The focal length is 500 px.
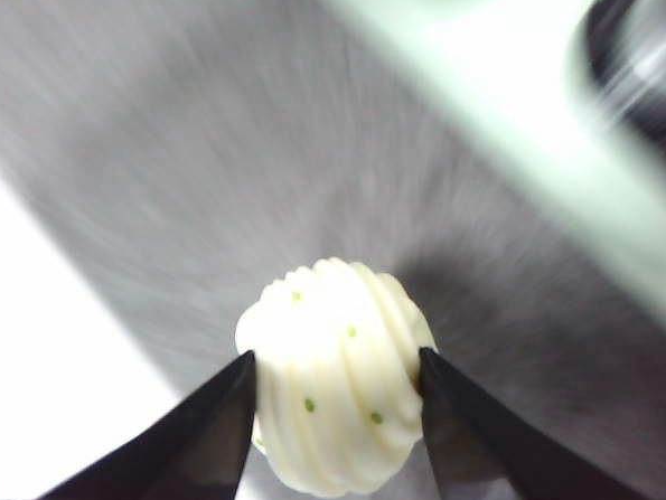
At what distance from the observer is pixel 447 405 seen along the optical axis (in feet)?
0.316

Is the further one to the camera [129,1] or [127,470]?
[129,1]

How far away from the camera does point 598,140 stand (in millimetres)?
135

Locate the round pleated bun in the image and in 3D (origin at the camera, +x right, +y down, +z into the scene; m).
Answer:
(333, 370), at (0.000, 0.026, 0.110)

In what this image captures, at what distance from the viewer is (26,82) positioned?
0.231 m

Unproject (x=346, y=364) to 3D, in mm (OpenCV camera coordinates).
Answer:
(3, 25, 111)

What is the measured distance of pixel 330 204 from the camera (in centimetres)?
20.2

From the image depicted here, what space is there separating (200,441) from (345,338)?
1.59 inches

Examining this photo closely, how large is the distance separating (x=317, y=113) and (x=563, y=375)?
5.37 inches

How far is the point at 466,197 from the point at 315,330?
0.334 ft

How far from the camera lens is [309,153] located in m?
0.205

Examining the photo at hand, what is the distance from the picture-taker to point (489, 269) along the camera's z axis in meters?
0.188

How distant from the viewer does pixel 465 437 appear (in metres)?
0.088

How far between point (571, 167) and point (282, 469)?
0.106m

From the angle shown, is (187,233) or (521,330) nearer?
(521,330)

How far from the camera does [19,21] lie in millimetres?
234

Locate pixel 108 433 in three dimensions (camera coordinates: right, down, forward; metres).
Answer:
(-0.091, 0.074, 0.206)

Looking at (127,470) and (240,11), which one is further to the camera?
(240,11)
